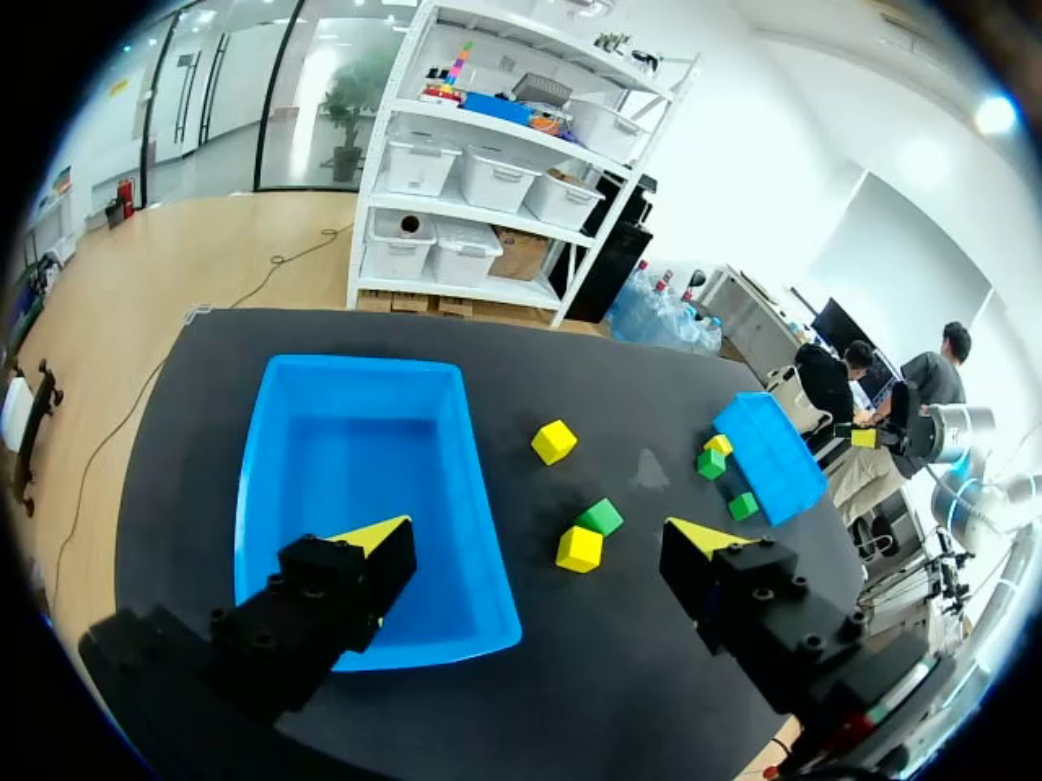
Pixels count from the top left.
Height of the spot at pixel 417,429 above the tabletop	0 mm
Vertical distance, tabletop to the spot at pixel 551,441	28 mm
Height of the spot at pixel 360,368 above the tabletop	65 mm
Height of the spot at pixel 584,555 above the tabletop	29 mm
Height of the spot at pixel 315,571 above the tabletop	184 mm
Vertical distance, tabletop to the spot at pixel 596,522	29 mm
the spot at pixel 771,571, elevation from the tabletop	227 mm
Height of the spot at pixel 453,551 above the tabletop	0 mm
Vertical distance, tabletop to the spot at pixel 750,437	56 mm
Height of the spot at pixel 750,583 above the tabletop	223 mm
